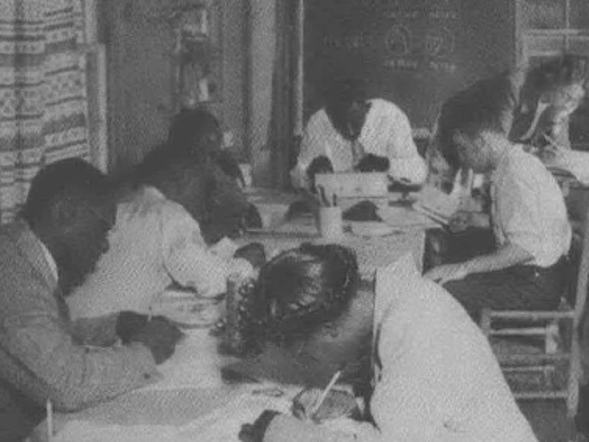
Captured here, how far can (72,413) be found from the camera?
3.00m

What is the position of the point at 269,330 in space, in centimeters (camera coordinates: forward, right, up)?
(255, -5, -21)

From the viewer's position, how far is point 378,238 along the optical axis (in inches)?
193

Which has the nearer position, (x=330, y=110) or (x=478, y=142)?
(x=478, y=142)

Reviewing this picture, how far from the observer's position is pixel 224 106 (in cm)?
863

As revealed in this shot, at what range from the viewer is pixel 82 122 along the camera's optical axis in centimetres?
597

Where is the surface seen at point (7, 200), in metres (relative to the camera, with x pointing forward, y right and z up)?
(5.10, -1.07, 0.08)

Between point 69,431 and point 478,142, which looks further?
point 478,142

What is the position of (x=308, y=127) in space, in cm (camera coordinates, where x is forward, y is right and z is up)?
(664, 7, 46)

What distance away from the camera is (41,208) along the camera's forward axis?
3164mm

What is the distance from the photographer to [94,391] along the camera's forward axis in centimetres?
301

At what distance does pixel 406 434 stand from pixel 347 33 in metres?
6.07

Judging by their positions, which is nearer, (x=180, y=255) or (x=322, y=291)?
(x=322, y=291)

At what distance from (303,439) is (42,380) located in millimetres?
681

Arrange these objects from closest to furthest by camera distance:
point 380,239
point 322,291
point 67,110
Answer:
point 322,291 → point 380,239 → point 67,110

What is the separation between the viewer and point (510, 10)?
8.24 meters

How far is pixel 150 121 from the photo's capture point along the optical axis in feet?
22.6

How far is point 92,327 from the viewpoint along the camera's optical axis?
3.85 metres

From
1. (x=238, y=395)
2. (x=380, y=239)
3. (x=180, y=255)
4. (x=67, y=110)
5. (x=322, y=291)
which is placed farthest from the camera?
(x=67, y=110)

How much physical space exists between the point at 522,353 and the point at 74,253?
11.0ft

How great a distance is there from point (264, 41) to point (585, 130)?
215 cm

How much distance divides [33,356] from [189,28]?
16.5 ft

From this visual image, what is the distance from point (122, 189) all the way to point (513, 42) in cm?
303
